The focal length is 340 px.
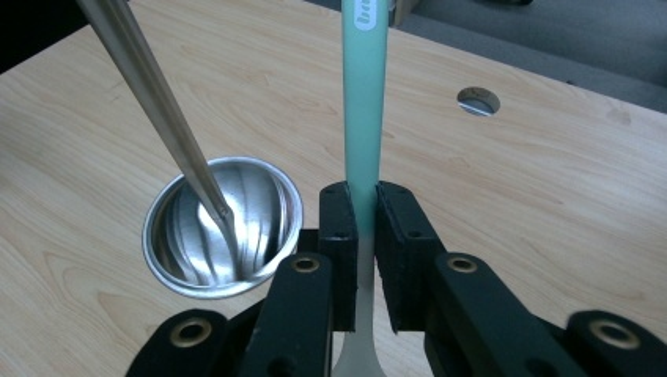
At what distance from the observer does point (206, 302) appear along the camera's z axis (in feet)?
0.916

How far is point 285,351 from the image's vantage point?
50 mm

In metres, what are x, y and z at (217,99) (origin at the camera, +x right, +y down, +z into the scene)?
(-0.139, -0.107, 0.413)

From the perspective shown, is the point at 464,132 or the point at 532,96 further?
the point at 532,96

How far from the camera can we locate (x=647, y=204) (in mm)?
323

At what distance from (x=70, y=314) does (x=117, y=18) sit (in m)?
0.245

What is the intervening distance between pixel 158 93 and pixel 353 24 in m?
0.153

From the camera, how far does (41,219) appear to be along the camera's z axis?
0.325 metres

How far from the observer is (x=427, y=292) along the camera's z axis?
0.076 meters

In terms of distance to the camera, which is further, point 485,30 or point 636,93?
point 485,30

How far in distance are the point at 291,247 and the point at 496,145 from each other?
0.795 feet

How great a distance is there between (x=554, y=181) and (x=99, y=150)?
479 millimetres

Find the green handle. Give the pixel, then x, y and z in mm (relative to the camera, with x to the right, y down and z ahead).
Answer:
(364, 102), at (8, -22, 88)

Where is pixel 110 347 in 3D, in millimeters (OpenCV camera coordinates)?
(-170, 123, 260)

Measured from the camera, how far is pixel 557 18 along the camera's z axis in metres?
1.604

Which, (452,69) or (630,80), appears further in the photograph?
(630,80)

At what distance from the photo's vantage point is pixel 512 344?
5.0 centimetres

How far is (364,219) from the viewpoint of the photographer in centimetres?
10.5
